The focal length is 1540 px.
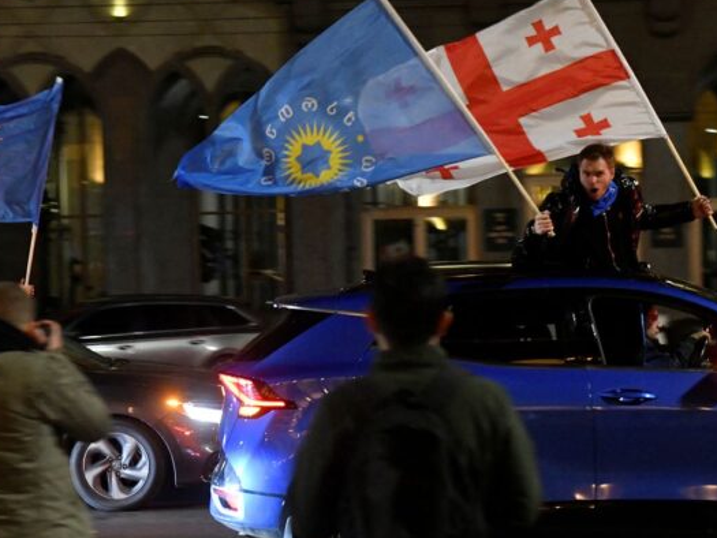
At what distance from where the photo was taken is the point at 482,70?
9.77 metres

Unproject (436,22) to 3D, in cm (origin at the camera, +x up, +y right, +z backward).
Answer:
(362, 114, -2265)

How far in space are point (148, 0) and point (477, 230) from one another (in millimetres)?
6163

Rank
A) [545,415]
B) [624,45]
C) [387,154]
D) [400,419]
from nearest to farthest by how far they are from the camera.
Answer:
[400,419]
[545,415]
[387,154]
[624,45]

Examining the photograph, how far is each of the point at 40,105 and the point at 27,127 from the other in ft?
0.65

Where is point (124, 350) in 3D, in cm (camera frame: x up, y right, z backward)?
(-91, -262, -1735)

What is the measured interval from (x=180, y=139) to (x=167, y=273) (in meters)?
2.22

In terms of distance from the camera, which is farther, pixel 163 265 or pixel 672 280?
pixel 163 265

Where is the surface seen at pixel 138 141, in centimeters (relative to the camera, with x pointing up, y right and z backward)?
(198, -341, -2391)

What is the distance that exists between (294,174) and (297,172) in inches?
0.7

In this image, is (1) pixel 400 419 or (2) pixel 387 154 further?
(2) pixel 387 154

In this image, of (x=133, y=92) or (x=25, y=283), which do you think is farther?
(x=133, y=92)

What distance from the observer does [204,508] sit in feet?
36.7

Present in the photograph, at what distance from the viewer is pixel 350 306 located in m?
7.97

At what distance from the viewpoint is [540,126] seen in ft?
31.7

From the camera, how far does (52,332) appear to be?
525 centimetres

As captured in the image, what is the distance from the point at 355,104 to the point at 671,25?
14.3 m

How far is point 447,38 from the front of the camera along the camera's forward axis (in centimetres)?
2263

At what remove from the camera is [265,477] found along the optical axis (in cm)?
780

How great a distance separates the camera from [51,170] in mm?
24425

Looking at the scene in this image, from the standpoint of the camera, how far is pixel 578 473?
308 inches

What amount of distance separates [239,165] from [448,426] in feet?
19.4

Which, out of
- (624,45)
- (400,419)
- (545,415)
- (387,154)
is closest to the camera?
(400,419)
